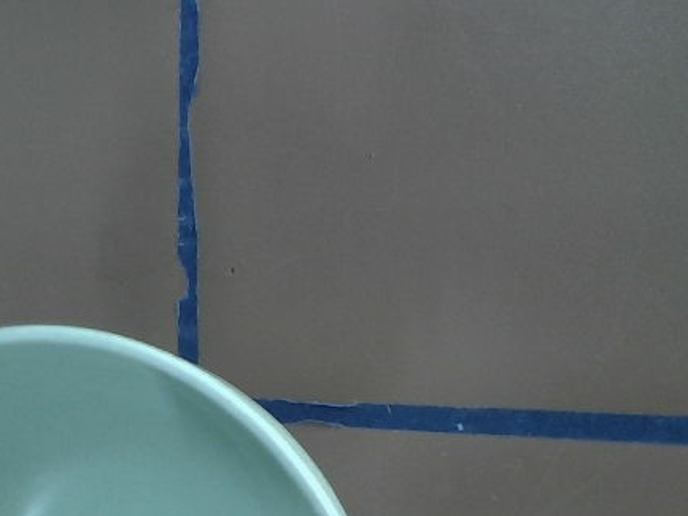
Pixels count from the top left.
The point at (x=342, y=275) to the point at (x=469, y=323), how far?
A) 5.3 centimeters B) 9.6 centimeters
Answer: A
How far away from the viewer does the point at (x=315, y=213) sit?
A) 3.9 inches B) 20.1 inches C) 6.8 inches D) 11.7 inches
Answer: D
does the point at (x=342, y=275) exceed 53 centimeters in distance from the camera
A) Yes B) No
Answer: B
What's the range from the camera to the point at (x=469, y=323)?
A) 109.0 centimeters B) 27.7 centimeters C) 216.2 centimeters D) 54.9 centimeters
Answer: B
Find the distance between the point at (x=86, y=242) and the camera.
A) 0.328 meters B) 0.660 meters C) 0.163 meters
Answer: A
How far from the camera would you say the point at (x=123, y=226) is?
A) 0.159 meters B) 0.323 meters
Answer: B
